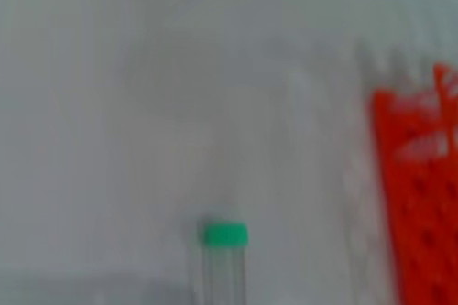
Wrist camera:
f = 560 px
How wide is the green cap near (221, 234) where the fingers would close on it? 14 mm.
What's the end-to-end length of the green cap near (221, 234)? 24 mm.
